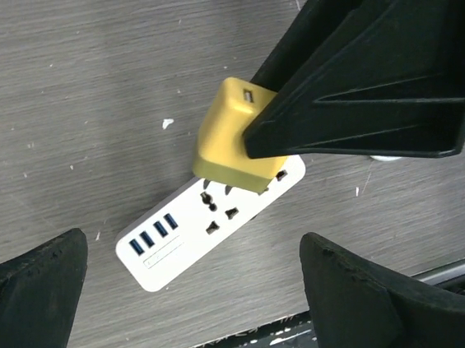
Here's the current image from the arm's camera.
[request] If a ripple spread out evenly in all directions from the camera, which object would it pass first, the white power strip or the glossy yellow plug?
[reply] the glossy yellow plug
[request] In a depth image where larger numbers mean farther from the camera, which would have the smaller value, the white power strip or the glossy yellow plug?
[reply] the glossy yellow plug
